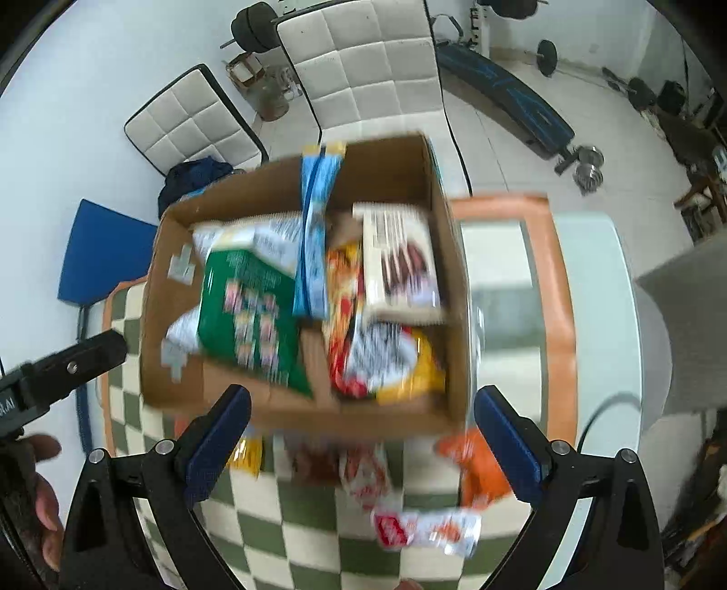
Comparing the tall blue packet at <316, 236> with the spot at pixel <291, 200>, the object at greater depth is the spot at pixel <291, 200>.
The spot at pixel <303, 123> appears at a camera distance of 1378 mm.
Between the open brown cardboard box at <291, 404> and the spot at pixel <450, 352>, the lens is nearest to the spot at pixel <450, 352>.
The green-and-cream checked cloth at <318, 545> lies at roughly 265 mm from the camera.
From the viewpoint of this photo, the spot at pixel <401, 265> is 232 mm away.
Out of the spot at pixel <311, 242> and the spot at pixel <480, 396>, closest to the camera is the spot at pixel <480, 396>.
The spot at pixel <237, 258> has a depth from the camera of 231 mm.
